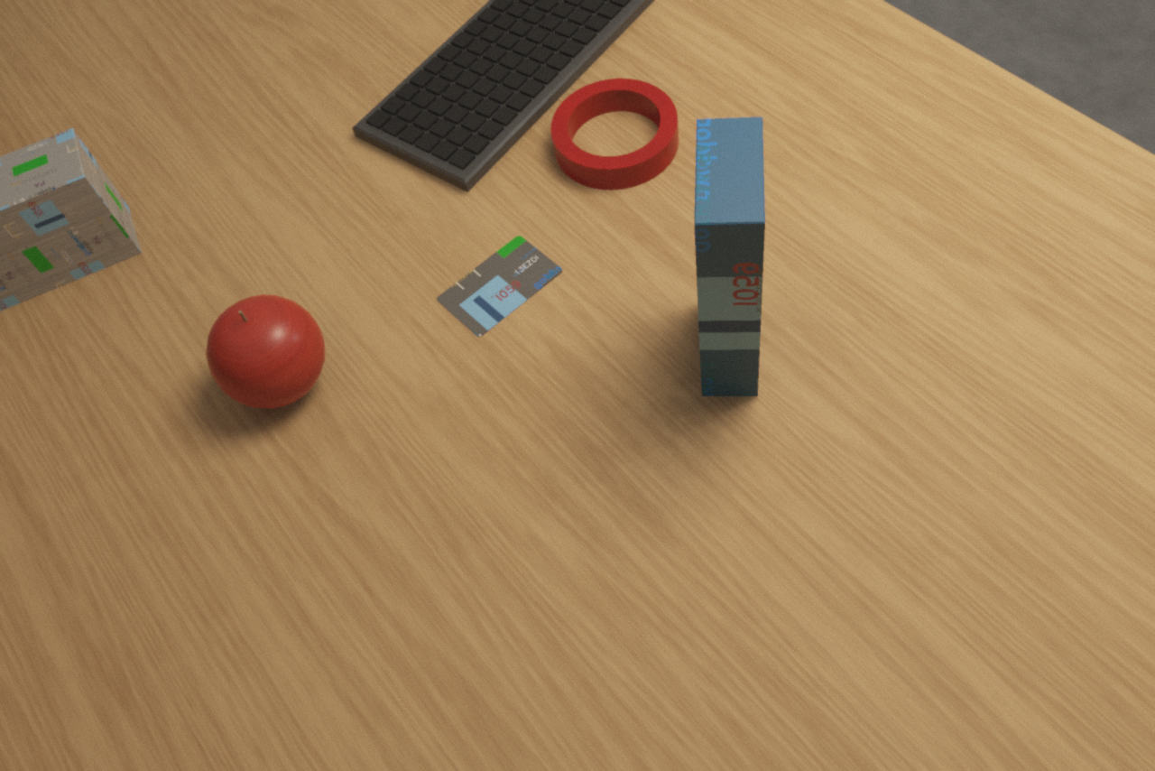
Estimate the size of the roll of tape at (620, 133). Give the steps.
True span ~ 10.2 cm
Edges: (552, 138), (678, 129)
Span in the image = sqrt((678 - 552)**2 + (138 - 129)**2) = 126 px
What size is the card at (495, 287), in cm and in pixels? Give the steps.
True span ~ 8.4 cm
Edges: (457, 318), (540, 252)
Span in the image = sqrt((540 - 457)**2 + (318 - 252)**2) = 106 px
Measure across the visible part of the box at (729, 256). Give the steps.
True span ~ 3.8 cm
Edges: (696, 256), (763, 256)
Span in the image = 763 - 696 = 67 px
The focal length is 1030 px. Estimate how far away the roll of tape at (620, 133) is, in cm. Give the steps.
Distance = focal length * true span / span in the image = 1030 * 10.2 / 126 = 83.4 cm
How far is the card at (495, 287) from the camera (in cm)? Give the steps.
Distance = focal length * true span / span in the image = 1030 * 8.4 / 106 = 81.6 cm
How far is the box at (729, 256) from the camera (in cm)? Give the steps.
Distance = focal length * true span / span in the image = 1030 * 3.8 / 67 = 58.4 cm
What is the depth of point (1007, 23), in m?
2.112
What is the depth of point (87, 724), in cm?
64.5
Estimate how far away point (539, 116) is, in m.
0.881
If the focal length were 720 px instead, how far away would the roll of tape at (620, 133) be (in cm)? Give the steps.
Distance = focal length * true span / span in the image = 720 * 10.2 / 126 = 58.3 cm
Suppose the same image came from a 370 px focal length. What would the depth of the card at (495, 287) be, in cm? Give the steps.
Distance = focal length * true span / span in the image = 370 * 8.4 / 106 = 29.3 cm
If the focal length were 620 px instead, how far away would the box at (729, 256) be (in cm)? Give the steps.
Distance = focal length * true span / span in the image = 620 * 3.8 / 67 = 35.2 cm
